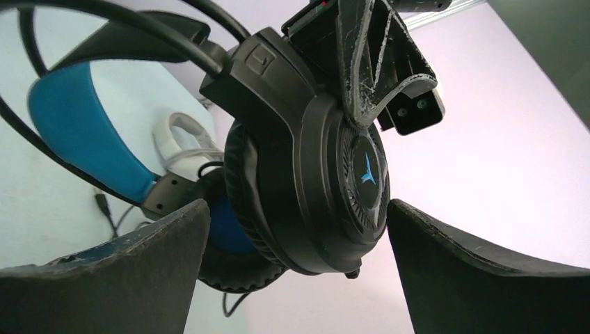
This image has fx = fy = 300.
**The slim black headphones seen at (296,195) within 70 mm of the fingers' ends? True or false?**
True.

